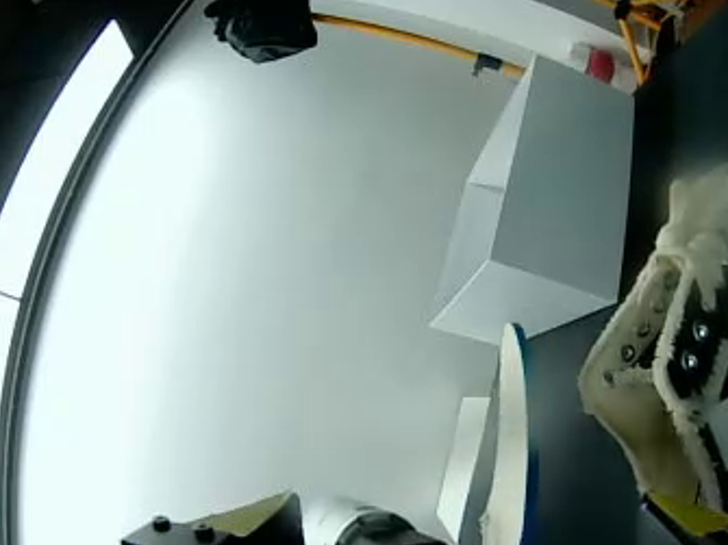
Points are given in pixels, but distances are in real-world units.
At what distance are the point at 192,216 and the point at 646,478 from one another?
6.215 ft

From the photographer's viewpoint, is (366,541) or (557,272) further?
(557,272)

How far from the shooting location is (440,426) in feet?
5.204

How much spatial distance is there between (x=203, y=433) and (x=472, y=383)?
1048 millimetres

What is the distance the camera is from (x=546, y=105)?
0.469 meters

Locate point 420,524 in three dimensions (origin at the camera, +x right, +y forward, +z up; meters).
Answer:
(0.174, 1.490, -0.920)

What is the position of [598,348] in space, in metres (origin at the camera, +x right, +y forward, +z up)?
(0.133, 0.233, -0.042)

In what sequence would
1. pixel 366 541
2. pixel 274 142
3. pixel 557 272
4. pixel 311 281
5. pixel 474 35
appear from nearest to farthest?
pixel 366 541, pixel 557 272, pixel 311 281, pixel 274 142, pixel 474 35

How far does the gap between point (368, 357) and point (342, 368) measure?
0.343 ft

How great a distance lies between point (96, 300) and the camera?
1744 mm

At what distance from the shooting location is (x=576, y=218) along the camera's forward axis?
16.89 inches

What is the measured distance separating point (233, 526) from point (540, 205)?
420 millimetres

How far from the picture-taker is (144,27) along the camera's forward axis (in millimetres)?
2075

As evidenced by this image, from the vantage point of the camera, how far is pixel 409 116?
76.18 inches

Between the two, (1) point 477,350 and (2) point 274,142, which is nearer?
(1) point 477,350

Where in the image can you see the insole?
[511,478]

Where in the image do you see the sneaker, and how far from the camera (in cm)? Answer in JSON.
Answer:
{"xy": [713, 348], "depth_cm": 16.2}

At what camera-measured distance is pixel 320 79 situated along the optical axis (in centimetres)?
201.2

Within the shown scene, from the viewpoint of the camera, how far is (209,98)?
200.8 cm
